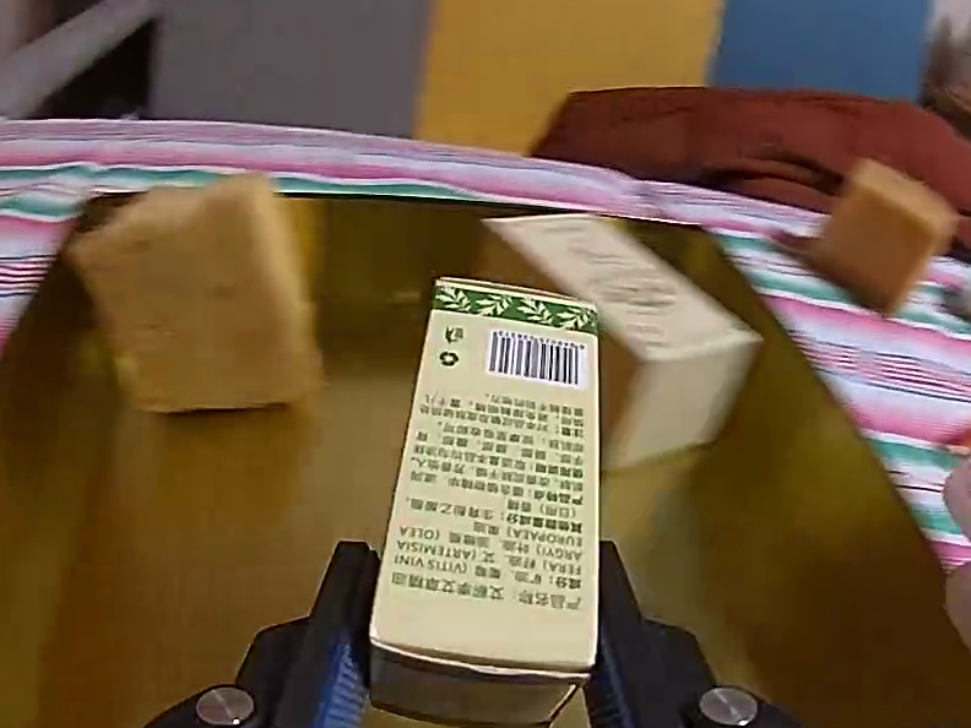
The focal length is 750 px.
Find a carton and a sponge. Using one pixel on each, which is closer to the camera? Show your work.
Carton: at (492, 473), depth ~ 10.9 cm
Sponge: at (204, 308), depth ~ 22.5 cm
Comparison: 10.9 < 22.5
Closer: carton
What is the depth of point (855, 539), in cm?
22.1
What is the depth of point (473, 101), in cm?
96.0
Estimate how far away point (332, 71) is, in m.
0.933
